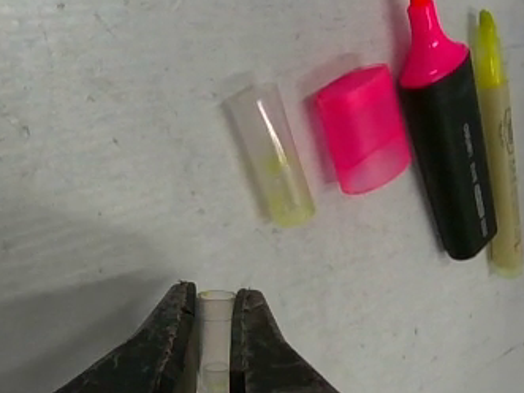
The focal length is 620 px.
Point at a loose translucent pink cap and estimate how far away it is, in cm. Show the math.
Position in the image: (361, 129)
Opposite edges: (350, 74), (378, 186)
Size in the image = sqrt((378 - 350)**2 + (186 - 74)**2) = 115 px
True size ~ 3.3 cm
Depth = focal length * true size / size in the image = 620 * 3.3 / 115 = 17.8 cm
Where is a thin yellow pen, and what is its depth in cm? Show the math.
Position in the image: (496, 148)
Opposite edges: (483, 9), (508, 276)
Size in the image = sqrt((508 - 483)**2 + (276 - 9)**2) = 268 px
True size ~ 10.4 cm
Depth = focal length * true size / size in the image = 620 * 10.4 / 268 = 24.1 cm
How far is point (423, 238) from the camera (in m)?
0.225
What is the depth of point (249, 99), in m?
0.162
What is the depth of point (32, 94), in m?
0.134
